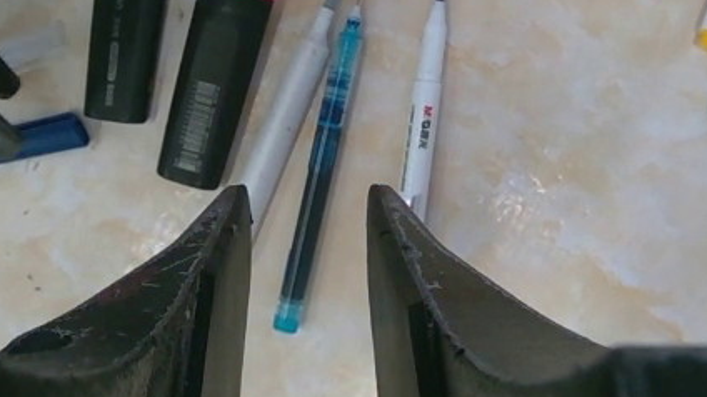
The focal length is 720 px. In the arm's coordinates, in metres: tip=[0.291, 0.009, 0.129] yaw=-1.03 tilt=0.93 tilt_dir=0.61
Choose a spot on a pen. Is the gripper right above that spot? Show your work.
Pen: at (350, 40)
Going straight down, the gripper lands at: (346, 178)
Error right in the image ≈ 0.003 m
Error up in the image ≈ 0.050 m
Image right, in the arm's axes = (cos(yaw), sin(yaw)) = (cos(-1.03), sin(-1.03)) = (0.515, -0.857)
Image up, in the arm's axes = (-sin(yaw), cos(yaw)) = (0.857, 0.515)
Move = error right × image right + error up × image up = 0.003 × (0.515, -0.857) + 0.050 × (0.857, 0.515) = (0.044, 0.023) m
Target = tip + move = (0.291, 0.009) + (0.044, 0.023) = (0.335, 0.032) m
Distance to move = √(0.044² + 0.023²) = 0.050 m
Lined up (within 0.02 m)? 0.050 ≥ 0.02, so no
